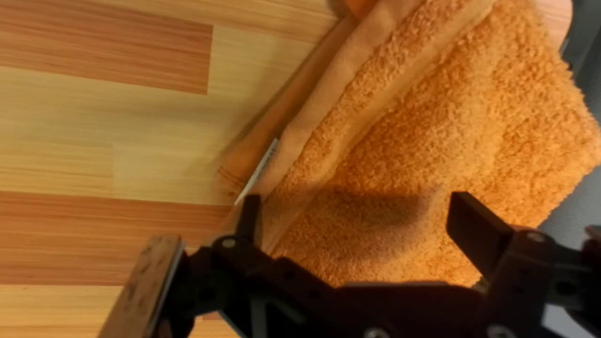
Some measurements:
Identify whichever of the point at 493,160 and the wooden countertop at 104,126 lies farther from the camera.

The point at 493,160.

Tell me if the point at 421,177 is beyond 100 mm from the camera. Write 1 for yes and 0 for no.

1

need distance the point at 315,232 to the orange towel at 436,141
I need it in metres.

0.075 m.

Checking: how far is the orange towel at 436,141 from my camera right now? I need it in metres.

0.164 m.

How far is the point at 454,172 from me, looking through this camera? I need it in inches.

6.9 in.

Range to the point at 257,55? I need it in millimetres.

155 mm.

